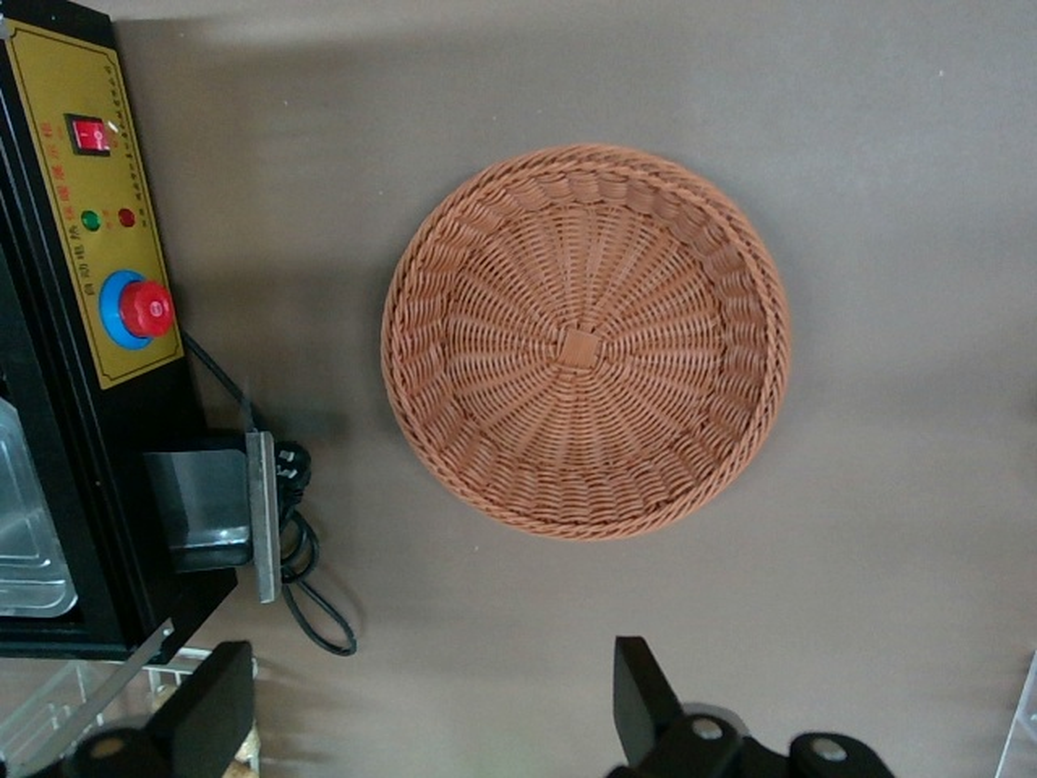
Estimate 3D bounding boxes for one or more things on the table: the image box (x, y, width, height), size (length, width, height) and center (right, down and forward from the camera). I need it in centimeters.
1. round wicker basket: [382, 144, 407, 396], [28.4, 28.3, 5.8], [4.7, -2.9, 47.8] cm

